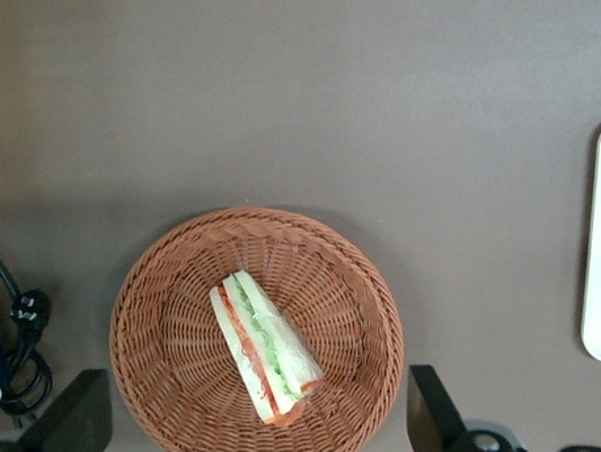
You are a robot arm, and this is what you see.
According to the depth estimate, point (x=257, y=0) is 49.4 centimeters from the camera.
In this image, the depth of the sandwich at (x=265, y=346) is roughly 47.8 centimeters.
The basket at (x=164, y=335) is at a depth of 55.5 centimeters.
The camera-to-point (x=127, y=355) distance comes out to 52.4 centimeters.
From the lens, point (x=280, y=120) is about 51.7 centimeters away.
